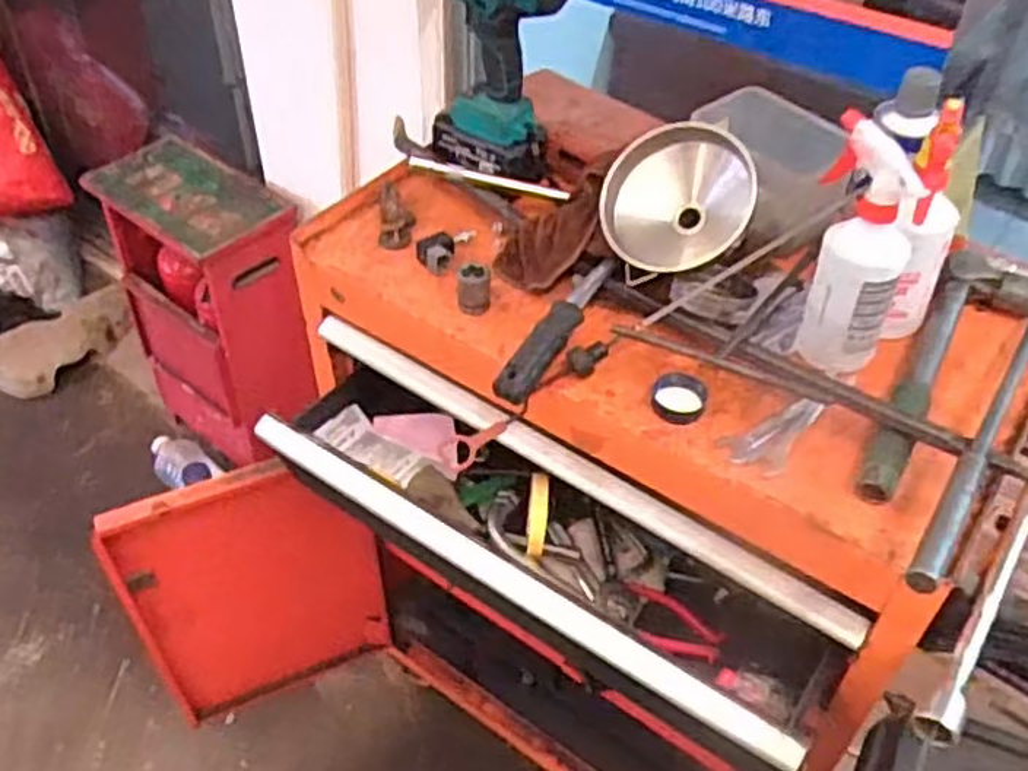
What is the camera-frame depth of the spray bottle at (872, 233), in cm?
78.4
